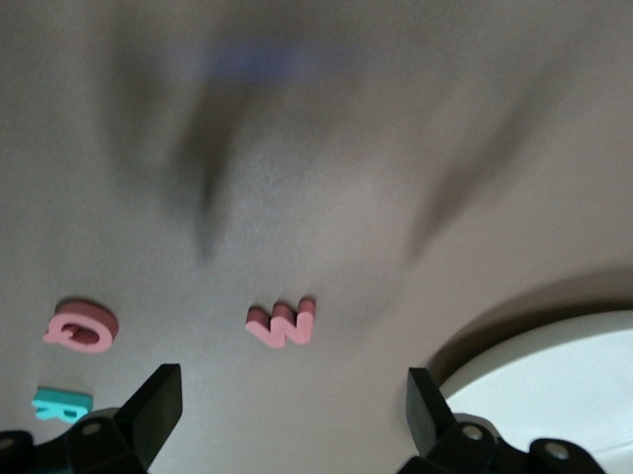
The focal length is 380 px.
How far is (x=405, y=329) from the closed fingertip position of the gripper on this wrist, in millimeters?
72

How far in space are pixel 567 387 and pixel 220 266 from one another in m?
0.222

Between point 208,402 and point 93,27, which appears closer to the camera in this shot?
point 93,27

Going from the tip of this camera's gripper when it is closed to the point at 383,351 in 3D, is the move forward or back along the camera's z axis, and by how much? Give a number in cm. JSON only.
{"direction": "forward", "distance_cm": 5.5}

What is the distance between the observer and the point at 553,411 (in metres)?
0.253

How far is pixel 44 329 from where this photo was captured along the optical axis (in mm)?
209

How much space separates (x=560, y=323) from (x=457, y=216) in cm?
8.1

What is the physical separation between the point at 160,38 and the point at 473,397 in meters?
0.252

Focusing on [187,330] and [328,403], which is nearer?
[187,330]

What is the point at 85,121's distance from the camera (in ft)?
0.447

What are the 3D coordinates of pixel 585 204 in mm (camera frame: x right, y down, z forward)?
(110, -15, 158)

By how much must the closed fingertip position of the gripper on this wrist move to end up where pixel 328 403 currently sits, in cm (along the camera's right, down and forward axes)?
(1.7, 4.6, 9.1)

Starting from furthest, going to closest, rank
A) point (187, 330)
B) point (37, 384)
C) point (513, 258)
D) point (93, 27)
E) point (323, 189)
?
point (37, 384), point (187, 330), point (513, 258), point (323, 189), point (93, 27)

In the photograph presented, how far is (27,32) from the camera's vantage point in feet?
0.389

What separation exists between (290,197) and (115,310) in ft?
0.385

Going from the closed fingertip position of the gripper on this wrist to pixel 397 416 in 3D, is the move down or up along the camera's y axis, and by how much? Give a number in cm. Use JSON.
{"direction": "down", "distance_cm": 6.0}

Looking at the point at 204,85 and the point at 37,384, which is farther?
the point at 37,384

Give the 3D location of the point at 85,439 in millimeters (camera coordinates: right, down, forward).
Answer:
(-61, 52, 99)

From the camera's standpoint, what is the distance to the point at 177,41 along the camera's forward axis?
0.120m

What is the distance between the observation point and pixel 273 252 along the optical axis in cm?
17.4

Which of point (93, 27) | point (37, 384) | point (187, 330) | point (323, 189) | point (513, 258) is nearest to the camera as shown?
point (93, 27)

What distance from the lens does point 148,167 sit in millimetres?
147

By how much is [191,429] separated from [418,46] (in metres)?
0.285

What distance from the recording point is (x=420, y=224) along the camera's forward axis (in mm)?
164

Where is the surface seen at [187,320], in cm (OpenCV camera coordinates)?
(-7.0, 4.2, 20.4)

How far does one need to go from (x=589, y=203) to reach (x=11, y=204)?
240 millimetres

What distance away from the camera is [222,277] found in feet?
0.605
